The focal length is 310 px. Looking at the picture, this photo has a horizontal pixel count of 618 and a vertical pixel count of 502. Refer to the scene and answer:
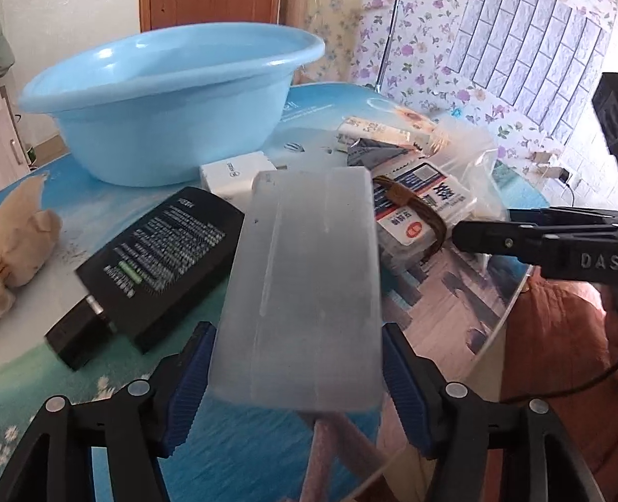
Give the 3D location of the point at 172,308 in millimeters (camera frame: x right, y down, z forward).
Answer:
(-60, 26, 125)

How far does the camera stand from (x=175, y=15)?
43.61 inches

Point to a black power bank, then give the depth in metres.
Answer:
(155,263), 0.134 metres

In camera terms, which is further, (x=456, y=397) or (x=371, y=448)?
(x=371, y=448)

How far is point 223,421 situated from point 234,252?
8.0 centimetres

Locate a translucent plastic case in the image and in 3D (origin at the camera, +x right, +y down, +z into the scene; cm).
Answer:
[300,283], at (-0.4, 1.3, 12.1)

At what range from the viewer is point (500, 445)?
0.057 m

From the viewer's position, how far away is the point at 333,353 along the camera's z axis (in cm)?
10.3

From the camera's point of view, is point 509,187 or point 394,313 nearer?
point 394,313

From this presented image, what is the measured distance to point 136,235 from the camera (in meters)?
0.145

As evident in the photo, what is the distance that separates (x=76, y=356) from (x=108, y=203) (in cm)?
12.8

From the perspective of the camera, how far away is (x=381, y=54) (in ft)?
4.497

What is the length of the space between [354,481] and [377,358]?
0.191 feet

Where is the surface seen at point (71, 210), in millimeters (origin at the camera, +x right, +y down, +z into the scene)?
(-182, -31, 183)

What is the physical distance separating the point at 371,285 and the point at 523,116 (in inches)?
56.64

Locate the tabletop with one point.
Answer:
[245, 463]

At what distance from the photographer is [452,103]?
1.252 meters

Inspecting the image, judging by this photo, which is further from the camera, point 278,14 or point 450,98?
point 278,14

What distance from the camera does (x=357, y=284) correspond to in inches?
4.64

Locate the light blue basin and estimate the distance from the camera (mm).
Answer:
[165,99], 133 mm

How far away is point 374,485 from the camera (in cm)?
10.0
